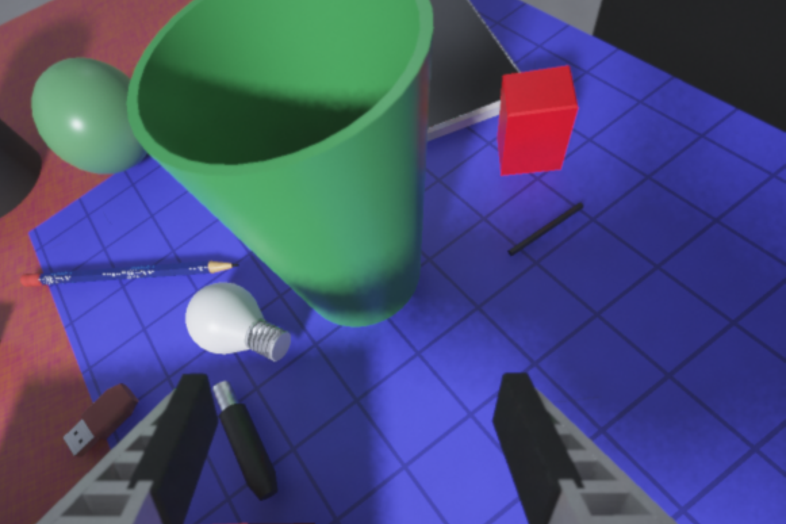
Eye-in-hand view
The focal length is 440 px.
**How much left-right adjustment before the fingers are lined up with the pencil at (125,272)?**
Looks like 12 centimetres left.

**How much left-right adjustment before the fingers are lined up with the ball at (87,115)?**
Looks like 14 centimetres left.

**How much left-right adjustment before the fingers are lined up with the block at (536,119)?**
Looks like 7 centimetres right.

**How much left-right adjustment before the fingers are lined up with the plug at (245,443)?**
Looks like 4 centimetres left.

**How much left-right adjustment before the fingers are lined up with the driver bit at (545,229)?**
Looks like 8 centimetres right.

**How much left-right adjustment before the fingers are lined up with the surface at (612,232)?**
Looks like 11 centimetres right.

